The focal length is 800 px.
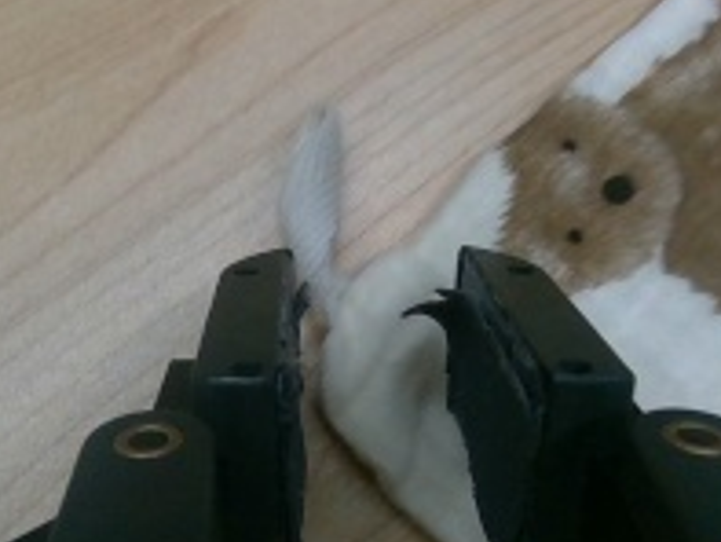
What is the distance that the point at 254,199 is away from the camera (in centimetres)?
12.3

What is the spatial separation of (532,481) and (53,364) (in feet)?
0.229

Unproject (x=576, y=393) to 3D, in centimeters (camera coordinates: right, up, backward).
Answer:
(2.0, -1.2, -7.5)

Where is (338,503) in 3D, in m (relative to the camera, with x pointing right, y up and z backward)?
(-0.003, -0.032, -0.106)

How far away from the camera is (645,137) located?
0.431 feet

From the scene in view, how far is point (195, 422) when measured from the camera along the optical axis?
7.4cm

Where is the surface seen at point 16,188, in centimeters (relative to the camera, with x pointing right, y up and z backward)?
(-5.3, 1.3, -12.1)

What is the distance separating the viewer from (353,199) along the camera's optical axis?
124 mm

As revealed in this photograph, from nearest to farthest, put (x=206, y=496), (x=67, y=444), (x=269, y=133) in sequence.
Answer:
1. (x=206, y=496)
2. (x=67, y=444)
3. (x=269, y=133)

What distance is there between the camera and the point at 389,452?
0.109m

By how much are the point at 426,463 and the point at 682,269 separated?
0.163 feet

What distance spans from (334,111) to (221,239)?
2.8 centimetres

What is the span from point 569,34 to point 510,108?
0.060ft

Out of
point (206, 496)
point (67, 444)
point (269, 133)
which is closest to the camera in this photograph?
point (206, 496)

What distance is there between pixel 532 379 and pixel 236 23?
0.086 meters

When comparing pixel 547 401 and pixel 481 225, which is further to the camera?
pixel 481 225

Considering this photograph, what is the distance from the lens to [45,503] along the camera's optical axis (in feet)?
0.339

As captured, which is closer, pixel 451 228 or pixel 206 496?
pixel 206 496

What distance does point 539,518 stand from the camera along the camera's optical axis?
0.078 metres

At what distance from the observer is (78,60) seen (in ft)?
0.428

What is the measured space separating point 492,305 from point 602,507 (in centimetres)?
2.5

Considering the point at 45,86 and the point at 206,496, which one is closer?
the point at 206,496

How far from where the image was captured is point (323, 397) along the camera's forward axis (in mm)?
112
